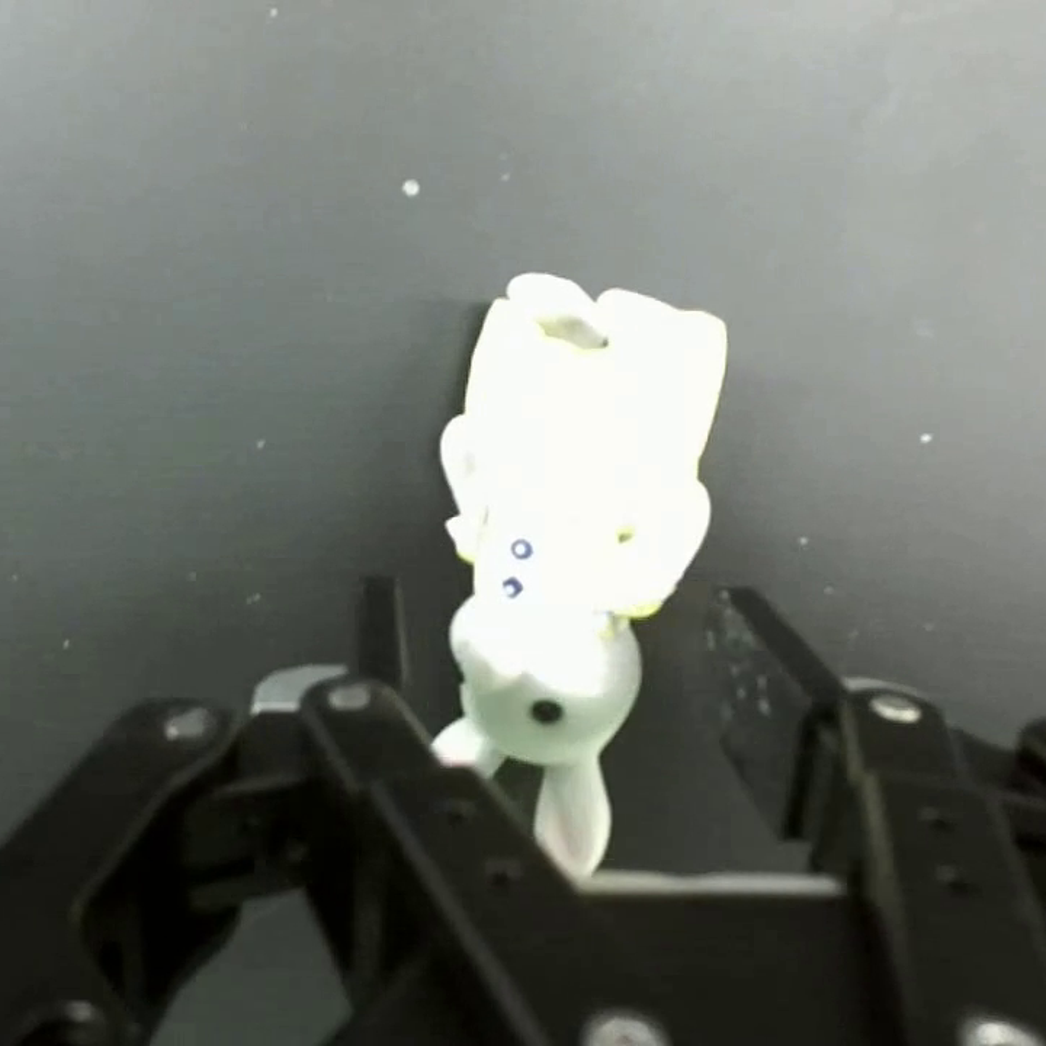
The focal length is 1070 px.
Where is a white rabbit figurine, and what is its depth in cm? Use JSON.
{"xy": [574, 440], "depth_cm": 17.0}
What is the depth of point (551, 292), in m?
0.17
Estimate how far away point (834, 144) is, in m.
0.18
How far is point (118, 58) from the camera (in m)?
0.18
